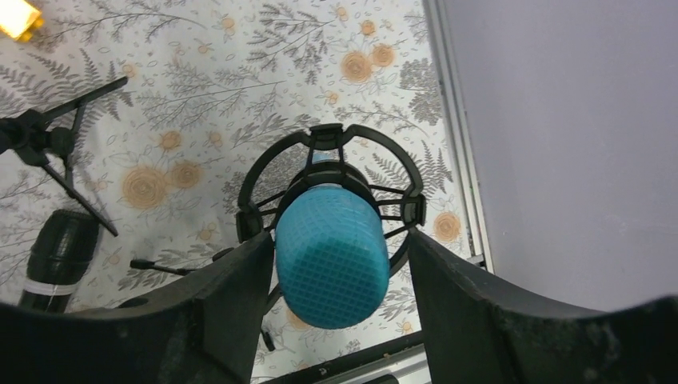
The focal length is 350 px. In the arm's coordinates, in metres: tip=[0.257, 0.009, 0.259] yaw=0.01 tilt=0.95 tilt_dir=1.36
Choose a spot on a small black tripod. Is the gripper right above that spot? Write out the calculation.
Small black tripod: pixel (26, 138)
Going straight down, the gripper lands at: (340, 238)
Gap right in the picture ≈ -0.191 m
Gap up in the picture ≈ 0.066 m
Picture right, in the arm's axes = (cos(yaw), sin(yaw)) = (cos(0.01), sin(0.01)) = (1.000, 0.010)
Picture up, in the arm's axes = (-sin(yaw), cos(yaw)) = (-0.010, 1.000)
Move = gap right × picture right + gap up × picture up = -0.191 × (1.000, 0.010) + 0.066 × (-0.010, 1.000) = (-0.192, 0.064) m
Target = tip + move = (0.257, 0.009) + (-0.192, 0.064) = (0.065, 0.073) m
Distance to move = √((-0.192)² + 0.064²) = 0.202 m
Lined up (within 0.02 m)? 0.202 ≥ 0.02, so no
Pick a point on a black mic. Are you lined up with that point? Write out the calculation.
Black mic: pixel (62, 250)
Going straight down, the gripper lands at: (340, 238)
Gap right in the picture ≈ -0.190 m
Gap up in the picture ≈ -0.020 m
Picture right, in the arm's axes = (cos(yaw), sin(yaw)) = (cos(0.01), sin(0.01)) = (1.000, 0.010)
Picture up, in the arm's axes = (-sin(yaw), cos(yaw)) = (-0.010, 1.000)
Move = gap right × picture right + gap up × picture up = -0.190 × (1.000, 0.010) + (-0.020) × (-0.010, 1.000) = (-0.190, -0.022) m
Target = tip + move = (0.257, 0.009) + (-0.190, -0.022) = (0.067, -0.013) m
Distance to move = √((-0.190)² + (-0.022)²) = 0.191 m
Lined up (within 0.02 m)? 0.191 ≥ 0.02, so no
